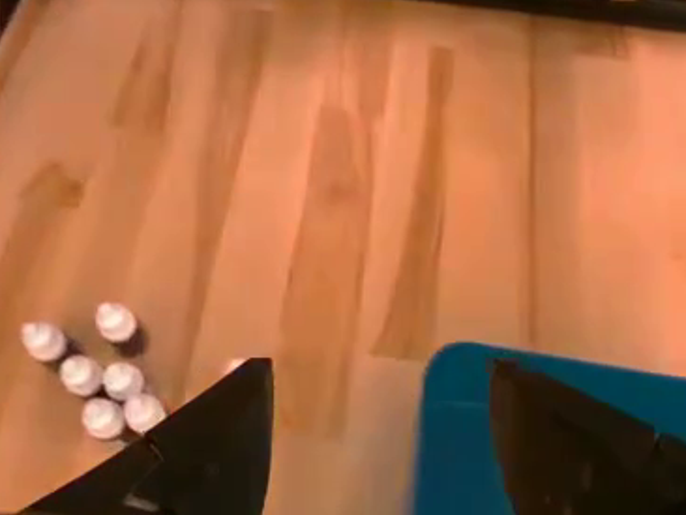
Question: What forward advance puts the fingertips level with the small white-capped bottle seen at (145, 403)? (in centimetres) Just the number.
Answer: 14.9

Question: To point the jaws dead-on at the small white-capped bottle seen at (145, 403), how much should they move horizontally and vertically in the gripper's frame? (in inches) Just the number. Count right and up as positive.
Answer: -3.9, -3.7

